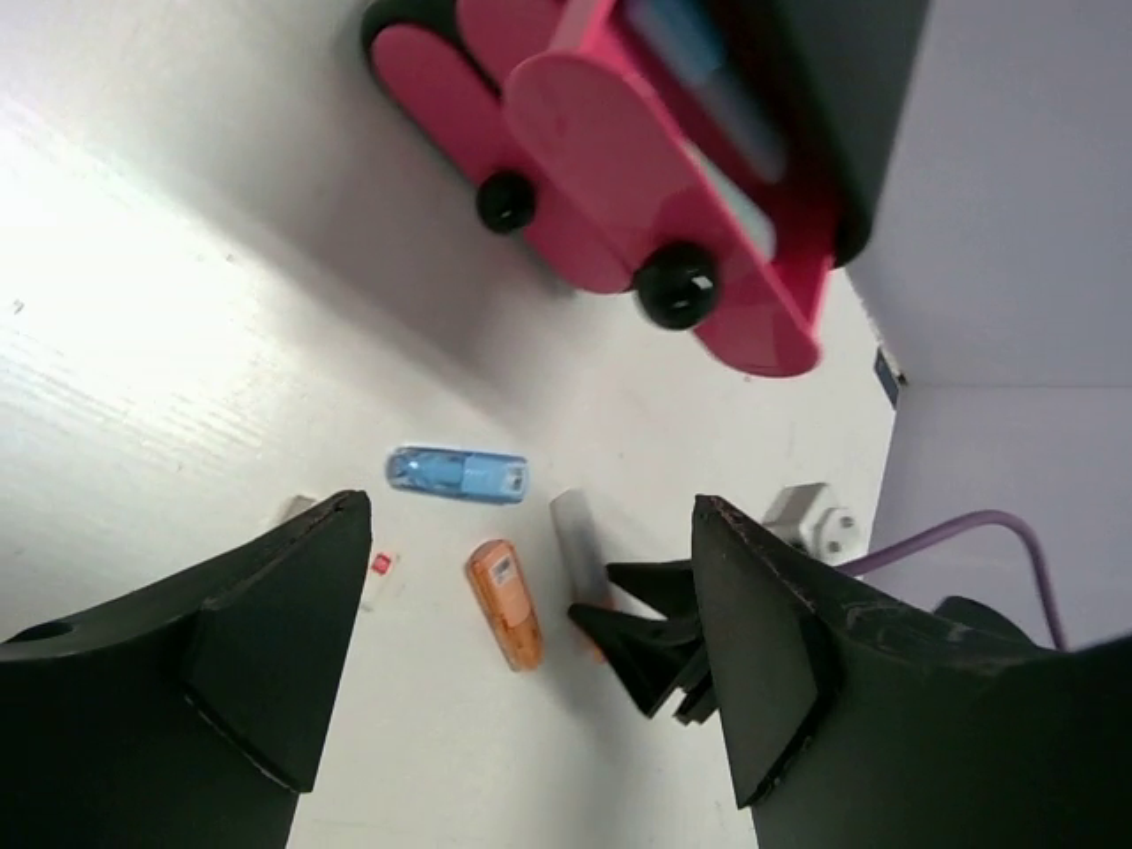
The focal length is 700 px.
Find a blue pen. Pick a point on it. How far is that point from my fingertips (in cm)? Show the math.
Where the fingertips would meet: at (527, 509), depth ≈ 14.9 cm
Blue pen: at (473, 476), depth ≈ 36.3 cm
Ahead = object depth - fingertip depth = 36.3 - 14.9 = 21.4 cm
Right of the fingertips ≈ -3.6 cm
Down from the fingertips ≈ 0.7 cm
Distance = sqrt(ahead^2 + right^2 + down^2) = sqrt(21.4^2 + (-3.6)^2 + 0.7^2) = 21.7 cm
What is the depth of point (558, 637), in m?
0.437
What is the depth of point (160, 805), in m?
0.074
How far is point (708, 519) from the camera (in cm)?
13.3
